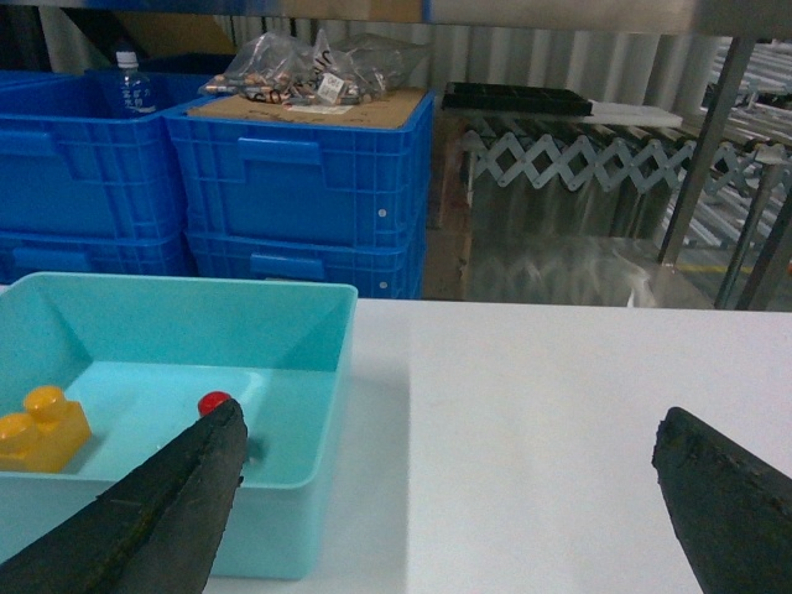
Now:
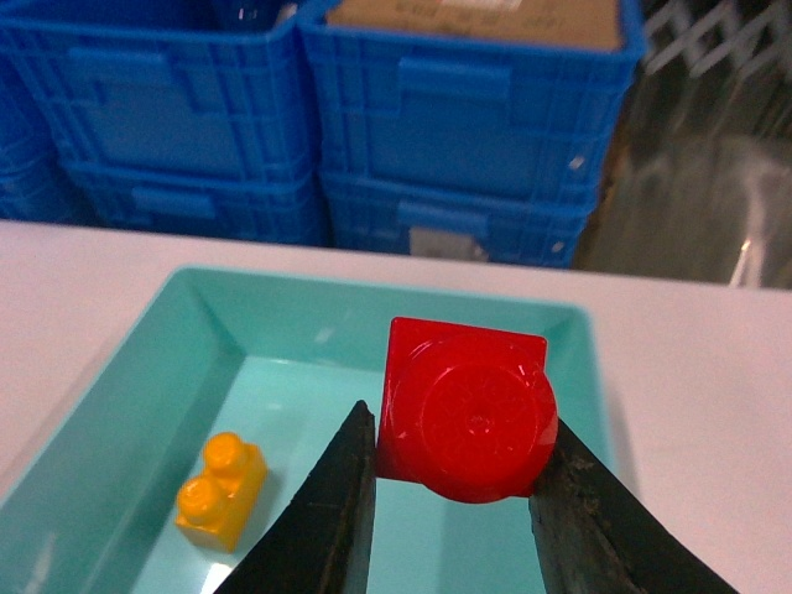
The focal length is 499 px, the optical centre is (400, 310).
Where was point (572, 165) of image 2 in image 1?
[379, 214]
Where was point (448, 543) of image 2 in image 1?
hidden
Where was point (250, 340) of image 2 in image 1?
[96, 346]
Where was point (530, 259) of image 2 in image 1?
[364, 297]
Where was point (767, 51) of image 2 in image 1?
[585, 170]
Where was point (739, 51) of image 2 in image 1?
[565, 170]
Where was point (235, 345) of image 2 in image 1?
[84, 352]
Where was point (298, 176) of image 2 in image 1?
[166, 234]
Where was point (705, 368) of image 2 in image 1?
[481, 353]
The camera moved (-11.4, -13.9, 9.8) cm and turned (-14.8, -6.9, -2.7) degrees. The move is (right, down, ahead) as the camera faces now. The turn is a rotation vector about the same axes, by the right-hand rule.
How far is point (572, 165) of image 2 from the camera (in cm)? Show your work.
In image 1: (379, 214)
Lens distortion: small
Without the rotation = (379, 214) rotated by (14.8, 6.9, 2.7) degrees = (449, 70)
Parallax in x = 449 - 572 = -123 px
Pixels from centre = 449 - 400 = 49 px
Depth = (focal length · move right - pixels from centre · move ahead) / parallax = (499 · (-11.4) - 49 · 9.8) / (-123) = (-5688.6 - 480.2) / (-123) = -6168.8 / (-123) = 50.2 cm
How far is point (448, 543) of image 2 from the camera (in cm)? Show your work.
In image 1: hidden, so can't triangulate
Depth by eye ≈ 33.0 cm
